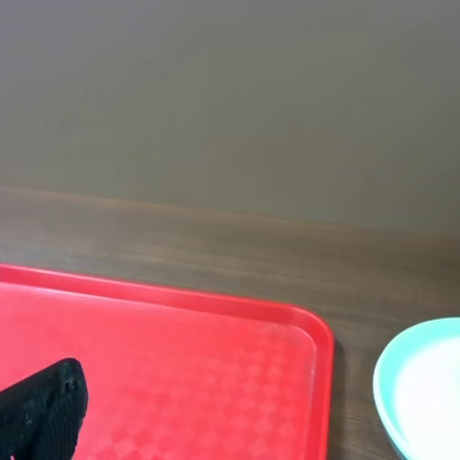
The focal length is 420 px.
Estimate the left/right move needed to align the gripper with the plate at pixel column 435, row 362.
a. right by 129 millimeters
b. left by 129 millimeters
a.
How much approach distance remains between the fingertips and the tray at pixel column 207, row 363?
a. 201 millimeters
b. 1528 millimeters
c. 777 millimeters
d. 395 millimeters
a.
How far laterally do the gripper fingers have to travel to be aligned with the tray at pixel column 207, row 363?
a. right by 67 millimeters
b. left by 67 millimeters
b.
Tell me how much farther the gripper must advance to line up with the plate at pixel column 435, row 362.
a. 60 millimeters
b. 32 millimeters
c. 112 millimeters
d. 208 millimeters
d.
